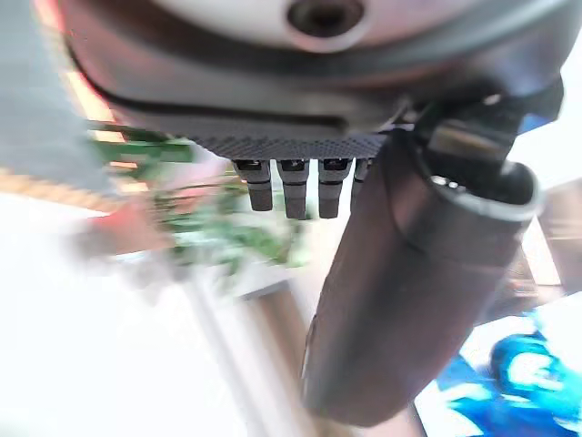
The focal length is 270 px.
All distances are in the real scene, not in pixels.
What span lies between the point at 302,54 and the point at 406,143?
0.087 ft

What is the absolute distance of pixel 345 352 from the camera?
81mm

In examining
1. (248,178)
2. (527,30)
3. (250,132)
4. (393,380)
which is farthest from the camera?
(248,178)

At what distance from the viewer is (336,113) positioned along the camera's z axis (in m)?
0.05

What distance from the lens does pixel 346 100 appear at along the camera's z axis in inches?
1.99

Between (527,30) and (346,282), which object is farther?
(346,282)

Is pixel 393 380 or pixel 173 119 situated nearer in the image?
pixel 173 119

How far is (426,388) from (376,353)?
2.0 centimetres

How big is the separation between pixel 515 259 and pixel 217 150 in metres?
0.08

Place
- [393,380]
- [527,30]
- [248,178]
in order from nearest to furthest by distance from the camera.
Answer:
[527,30] → [393,380] → [248,178]

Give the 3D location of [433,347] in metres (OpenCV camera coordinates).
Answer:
(0.033, 0.030, 0.071)

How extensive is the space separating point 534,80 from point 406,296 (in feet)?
0.15

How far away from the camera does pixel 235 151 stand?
83 mm

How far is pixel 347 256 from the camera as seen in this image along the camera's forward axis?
0.249ft

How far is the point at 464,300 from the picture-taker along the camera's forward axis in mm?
62

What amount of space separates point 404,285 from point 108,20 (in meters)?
0.07

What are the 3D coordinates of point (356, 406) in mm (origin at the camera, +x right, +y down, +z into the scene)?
(17, 58, 91)

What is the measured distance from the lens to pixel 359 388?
0.09 m

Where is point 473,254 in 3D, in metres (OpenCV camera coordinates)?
(0.034, 0.005, 0.056)

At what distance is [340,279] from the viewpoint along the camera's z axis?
0.08 metres

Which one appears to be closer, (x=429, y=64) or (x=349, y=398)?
(x=429, y=64)

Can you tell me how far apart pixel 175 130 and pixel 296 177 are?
0.08 m

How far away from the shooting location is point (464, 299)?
0.06 metres
